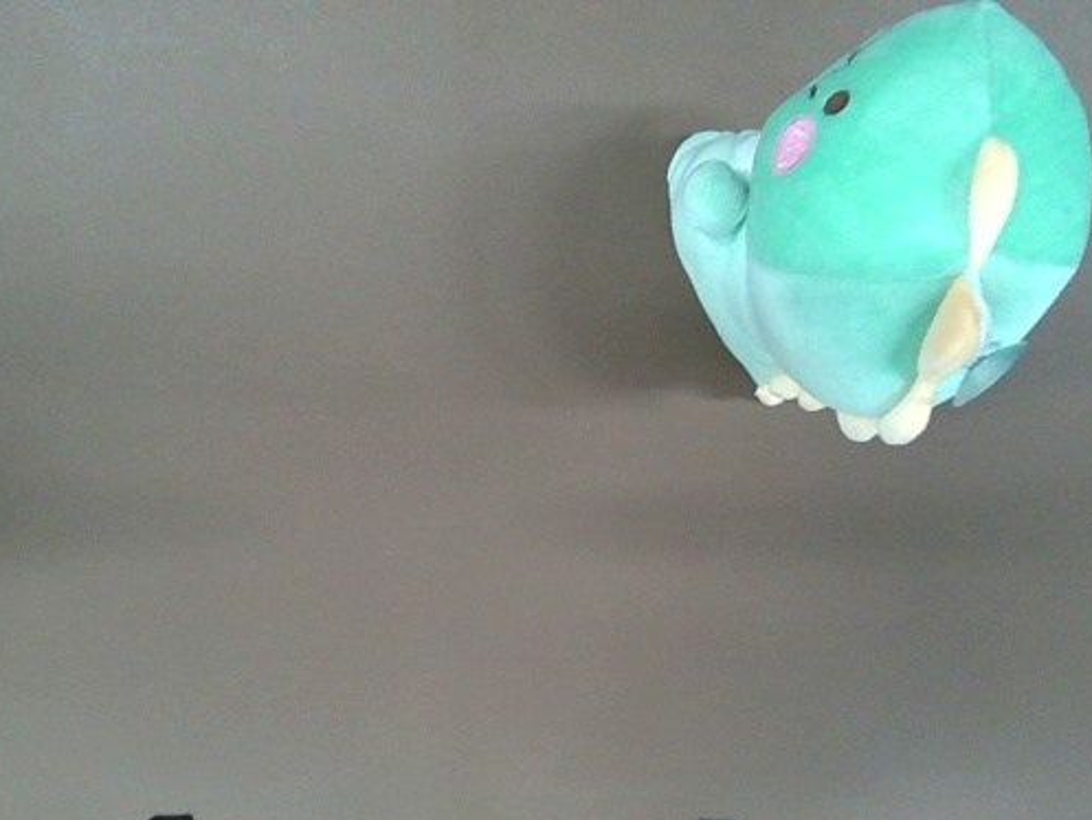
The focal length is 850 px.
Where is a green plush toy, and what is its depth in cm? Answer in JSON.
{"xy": [879, 242], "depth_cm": 25.5}
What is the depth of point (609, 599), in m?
0.502
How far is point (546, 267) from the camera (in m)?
0.424
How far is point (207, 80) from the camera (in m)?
0.391
